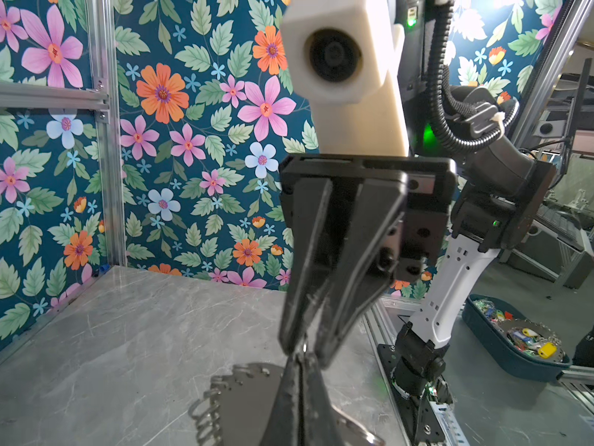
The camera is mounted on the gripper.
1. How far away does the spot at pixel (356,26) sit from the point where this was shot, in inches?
3.5 in
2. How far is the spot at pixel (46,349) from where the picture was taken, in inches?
18.2 in
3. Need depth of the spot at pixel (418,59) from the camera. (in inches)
7.0 in
